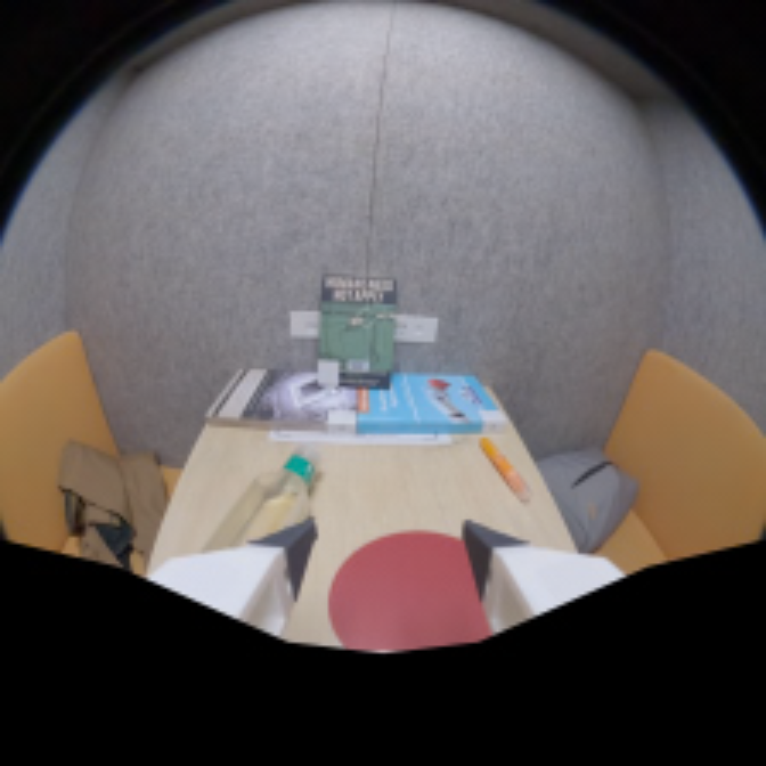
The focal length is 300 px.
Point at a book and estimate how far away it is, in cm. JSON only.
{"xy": [357, 316], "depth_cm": 53.6}
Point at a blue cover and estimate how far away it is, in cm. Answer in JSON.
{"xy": [412, 401], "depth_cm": 52.5}
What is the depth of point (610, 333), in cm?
63.2
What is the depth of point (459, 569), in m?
0.257
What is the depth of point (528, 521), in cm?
31.7
